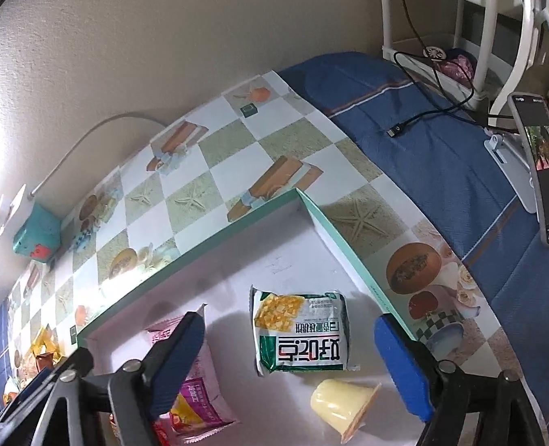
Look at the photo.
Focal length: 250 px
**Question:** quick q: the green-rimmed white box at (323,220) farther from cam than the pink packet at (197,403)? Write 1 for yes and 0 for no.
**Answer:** 1

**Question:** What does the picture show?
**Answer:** It shows a gripper over a green-rimmed white box with a few packets in it, on a table with a seashell-patterned cloth.

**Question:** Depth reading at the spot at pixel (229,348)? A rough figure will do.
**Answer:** 18 cm

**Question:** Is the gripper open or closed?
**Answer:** It is open.

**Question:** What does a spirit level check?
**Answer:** It checks whether a surface is level or upright.

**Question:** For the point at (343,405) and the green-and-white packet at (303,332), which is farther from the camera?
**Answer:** the green-and-white packet

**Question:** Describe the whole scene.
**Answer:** A white box with a green rim sits on a table covered by a patterned cloth with starfish and shells, and it holds a few items, including a pink packet and a green-and-white packet. Black gripper fingers reach in from the bottom of the view. Behind the table are a plain wall, a dark blue cloth and some black cable.

